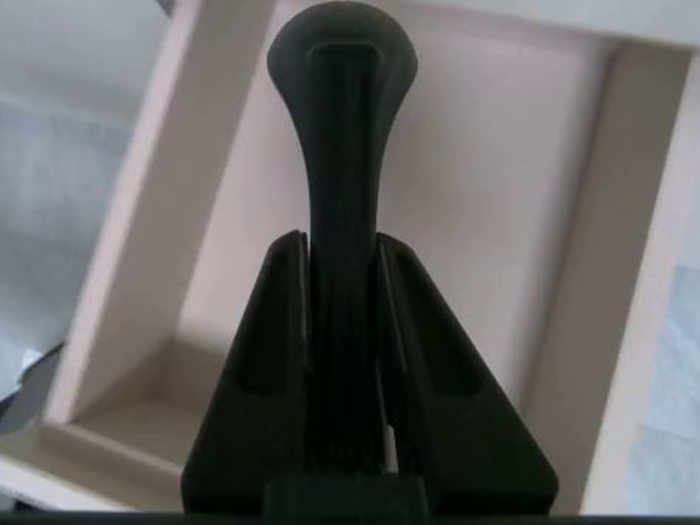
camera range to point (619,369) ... 29.4 centimeters
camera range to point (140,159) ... 32.3 centimeters
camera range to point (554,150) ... 44.2 centimeters
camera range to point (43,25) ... 40.8 centimeters
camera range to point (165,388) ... 45.2 centimeters
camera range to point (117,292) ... 33.2 centimeters
